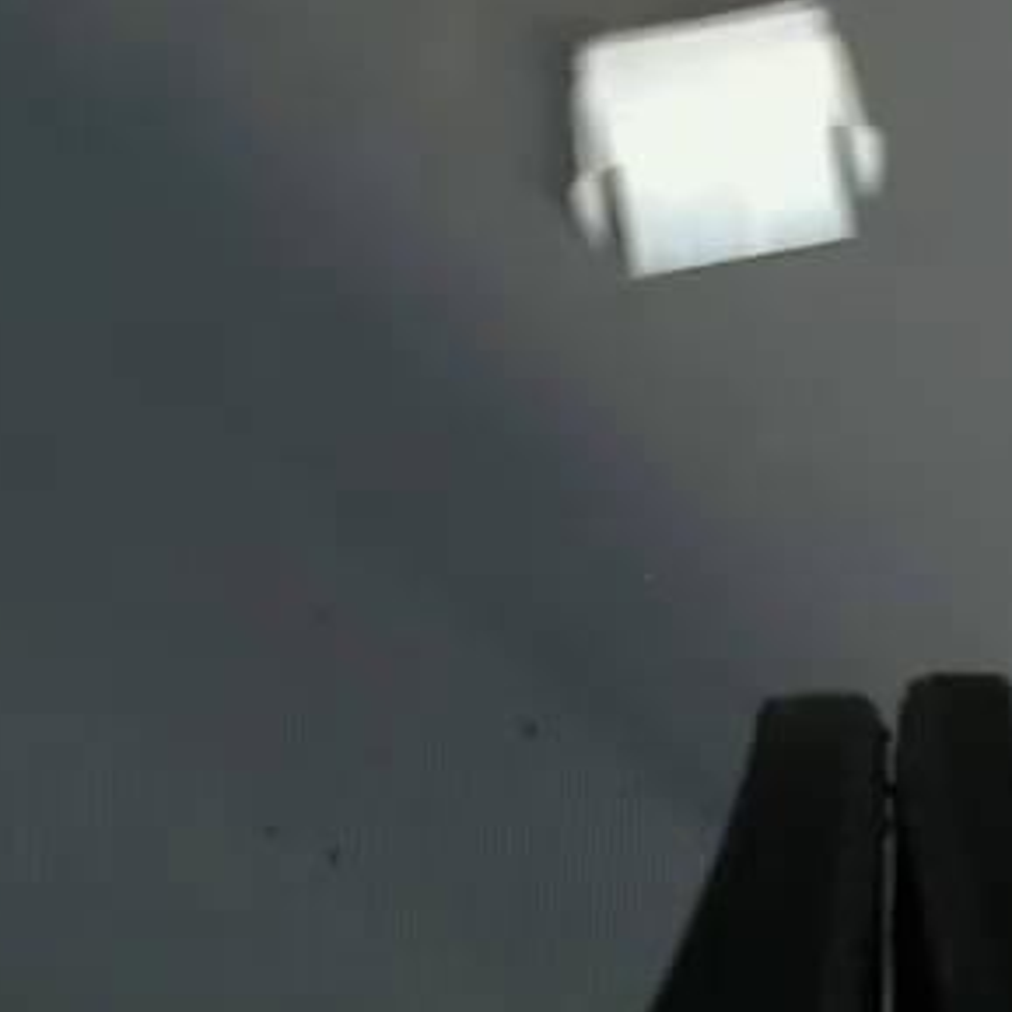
What distance separates the tiny white terminal from the camera?
About 212 mm.

Judging by the image, how wide do you think the tiny white terminal is?
About 30 mm.

